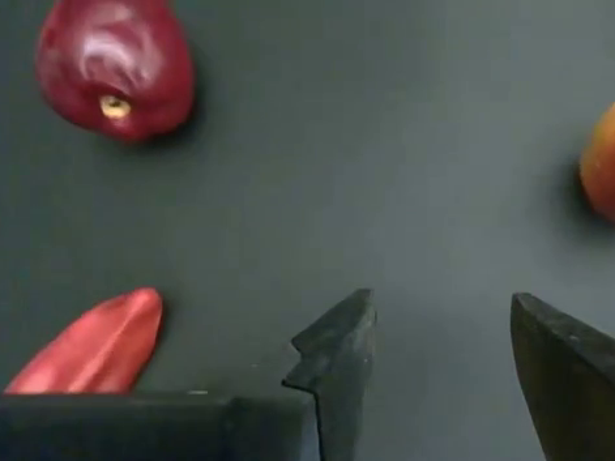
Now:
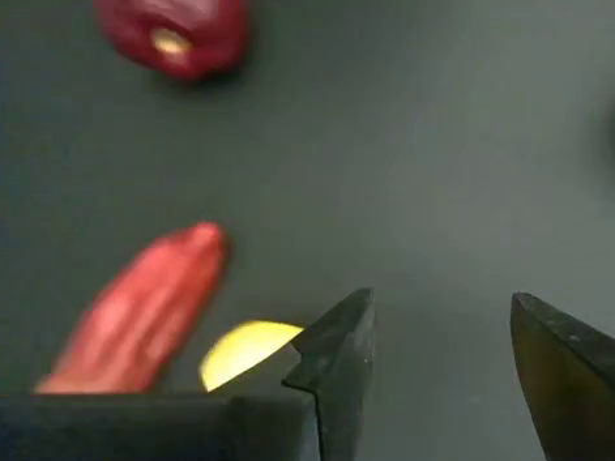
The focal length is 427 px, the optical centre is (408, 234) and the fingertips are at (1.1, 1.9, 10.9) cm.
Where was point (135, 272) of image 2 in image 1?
[64, 341]
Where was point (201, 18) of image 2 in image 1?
[145, 84]
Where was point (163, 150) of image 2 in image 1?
[107, 211]
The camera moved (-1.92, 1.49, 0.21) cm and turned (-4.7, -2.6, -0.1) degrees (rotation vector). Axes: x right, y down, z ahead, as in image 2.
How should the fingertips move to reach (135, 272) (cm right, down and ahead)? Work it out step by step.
Match in image 1: (64, 341)
Lens distortion: small
Without the rotation = (64, 341) rotated by (4.7, 2.6, 0.1) degrees = (100, 301)
Parallax in x = 100 - 135 = -35 px
Pixels from centre = 100 - 408 = -308 px
Depth = (focal length × move right - pixels from centre × move ahead) / parallax = (427 × (-1.92) - (-308) × 0.21) / (-35) = (-819.84 - (-64.68)) / (-35) = -755.16 / (-35) = 21.6 cm
Right of the camera ≈ -14.0 cm
Down from the camera ≈ 1.9 cm
Offset = (right, down, depth) - fingertips = (-14.0, 1.9, 21.6) - (1.1, 1.9, 10.9) = (-15.1, 0.0, 10.7) cm
Between the fingers? no
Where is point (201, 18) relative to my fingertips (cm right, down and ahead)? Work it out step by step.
Match in image 1: (145, 84)
Lens distortion: small
Without the rotation = (145, 84) rotated by (4.7, 2.6, 0.1) degrees = (163, 48)
Parallax in x = 163 - 201 = -38 px
Pixels from centre = 163 - 408 = -245 px
Depth = (focal length × move right - pixels from centre × move ahead) / parallax = (427 × (-1.92) - (-245) × 0.21) / (-38) = (-819.84 - (-51.45)) / (-38) = -768.39 / (-38) = 20.2 cm
Right of the camera = (x - centre x) × depth / focal length = (201 - 408) × 20.2 / 427 = -9.8 cm
Down from the camera = (y - centre y) × depth / focal length = (18 - 234) × 20.2 / 427 = -10.2 cm
Offset = (right, down, depth) - fingertips = (-9.8, -10.2, 20.2) - (1.1, 1.9, 10.9) = (-10.9, -12.1, 9.3) cm
Between the fingers? no
